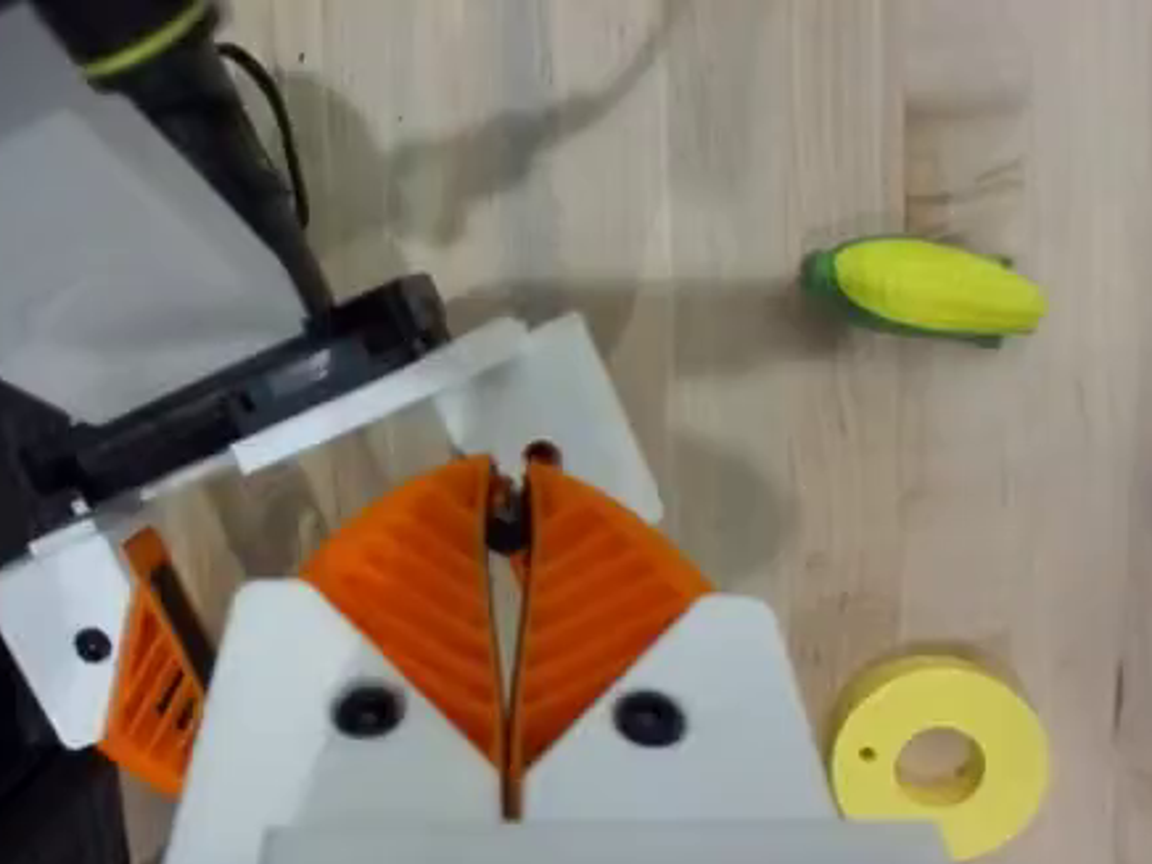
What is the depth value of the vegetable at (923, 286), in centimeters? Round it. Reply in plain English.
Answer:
The vegetable at (923, 286) has a depth from the camera of 37 cm.
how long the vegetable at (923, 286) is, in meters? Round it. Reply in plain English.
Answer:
Measured along its longest side, the vegetable at (923, 286) is about 0.09 m.
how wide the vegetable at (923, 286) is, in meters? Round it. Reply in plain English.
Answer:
The physical width of the vegetable at (923, 286) comes out to 0.04 m.
